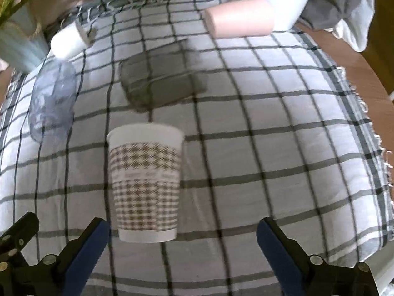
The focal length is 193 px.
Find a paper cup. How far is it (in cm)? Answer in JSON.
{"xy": [147, 181], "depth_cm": 15.1}
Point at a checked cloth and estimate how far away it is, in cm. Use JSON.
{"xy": [272, 169], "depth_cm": 19.9}
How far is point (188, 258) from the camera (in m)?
0.18
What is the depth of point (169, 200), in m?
0.16
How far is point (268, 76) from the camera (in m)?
0.24
